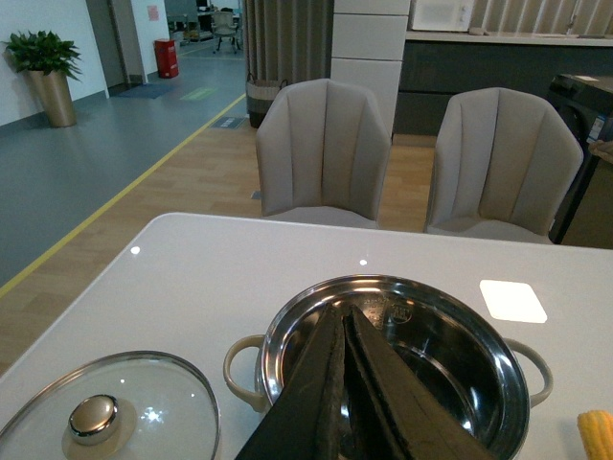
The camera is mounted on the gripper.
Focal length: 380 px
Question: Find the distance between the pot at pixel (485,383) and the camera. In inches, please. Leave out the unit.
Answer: 14.7

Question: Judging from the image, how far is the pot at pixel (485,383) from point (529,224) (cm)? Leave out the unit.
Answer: 123.7

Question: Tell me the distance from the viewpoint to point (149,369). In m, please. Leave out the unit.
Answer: 0.511

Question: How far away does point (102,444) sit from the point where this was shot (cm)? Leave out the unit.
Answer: 37.9

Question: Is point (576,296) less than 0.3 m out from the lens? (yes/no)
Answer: no

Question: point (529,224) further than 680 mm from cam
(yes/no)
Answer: yes

